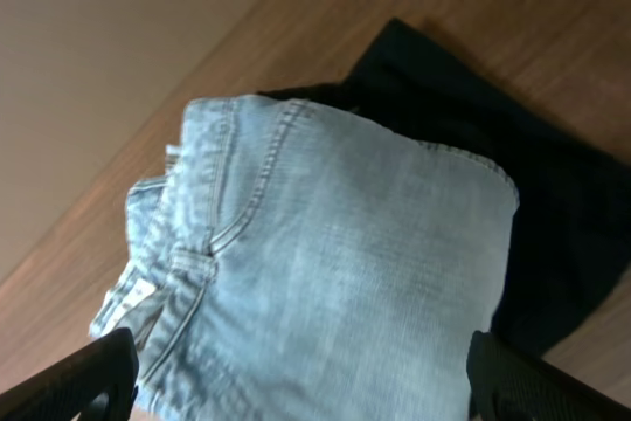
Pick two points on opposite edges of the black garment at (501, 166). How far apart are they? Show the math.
Actual span ≈ 24.3 cm
Endpoints: (378, 37), (614, 284)
Span in the image = √((614 - 378)² + (284 - 37)²) = 342 px
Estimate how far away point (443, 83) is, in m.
0.286
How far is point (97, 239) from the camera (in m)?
0.407
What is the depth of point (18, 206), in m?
0.416
